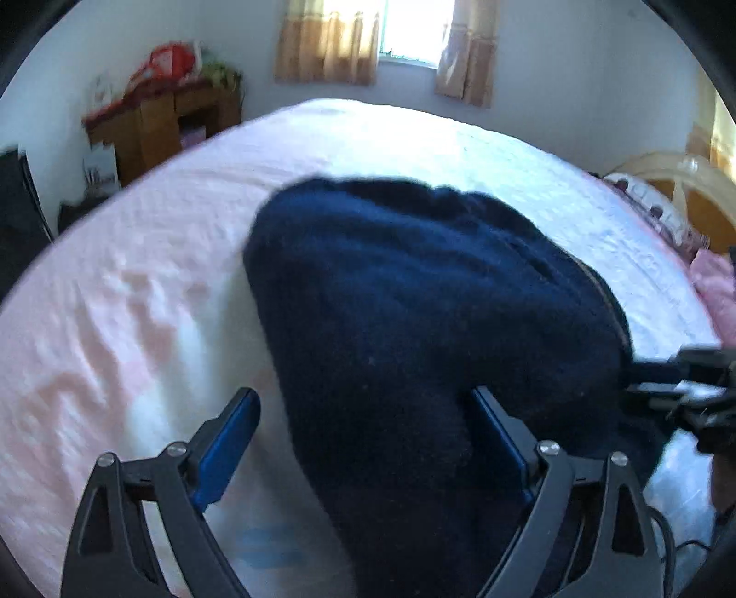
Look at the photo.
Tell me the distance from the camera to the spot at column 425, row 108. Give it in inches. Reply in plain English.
The depth of the spot at column 425, row 108 is 62.4 inches.

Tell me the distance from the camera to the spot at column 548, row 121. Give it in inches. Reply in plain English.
The depth of the spot at column 548, row 121 is 53.9 inches.

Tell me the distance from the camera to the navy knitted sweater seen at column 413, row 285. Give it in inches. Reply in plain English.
The depth of the navy knitted sweater seen at column 413, row 285 is 4.7 inches.

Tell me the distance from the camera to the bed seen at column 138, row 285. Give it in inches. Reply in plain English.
The depth of the bed seen at column 138, row 285 is 6.6 inches.

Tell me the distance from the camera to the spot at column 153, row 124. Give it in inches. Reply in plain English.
The depth of the spot at column 153, row 124 is 38.2 inches.

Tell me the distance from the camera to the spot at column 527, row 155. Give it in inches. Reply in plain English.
The depth of the spot at column 527, row 155 is 27.2 inches.

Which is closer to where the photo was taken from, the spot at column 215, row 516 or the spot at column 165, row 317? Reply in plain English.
In this photo, of the spot at column 215, row 516 and the spot at column 165, row 317, the one closer to the camera is the spot at column 215, row 516.

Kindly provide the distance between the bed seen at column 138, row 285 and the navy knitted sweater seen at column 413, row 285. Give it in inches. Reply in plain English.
In the real scene, the bed seen at column 138, row 285 and the navy knitted sweater seen at column 413, row 285 are separated by 7.8 inches, point to point.

